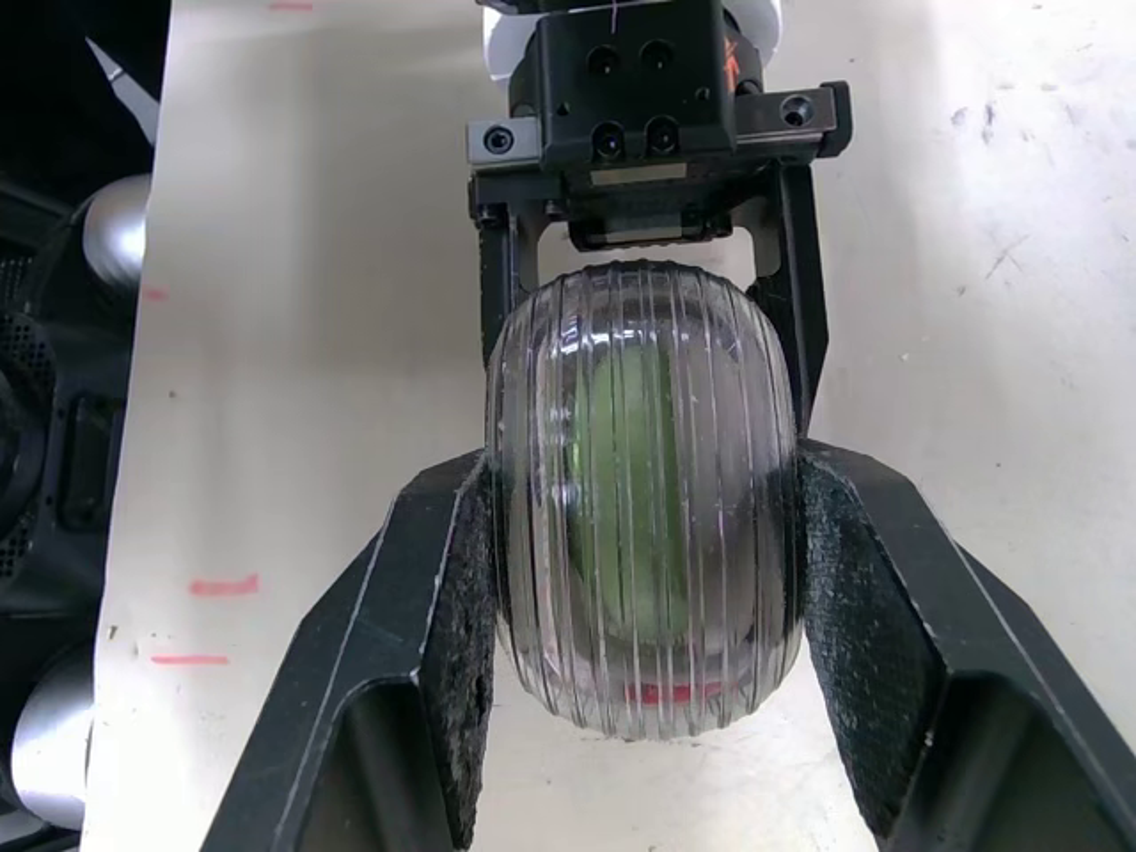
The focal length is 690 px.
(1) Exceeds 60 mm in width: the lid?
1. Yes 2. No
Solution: 2
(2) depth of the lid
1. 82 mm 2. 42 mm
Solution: 1
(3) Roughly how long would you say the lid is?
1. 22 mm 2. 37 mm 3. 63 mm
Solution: 3
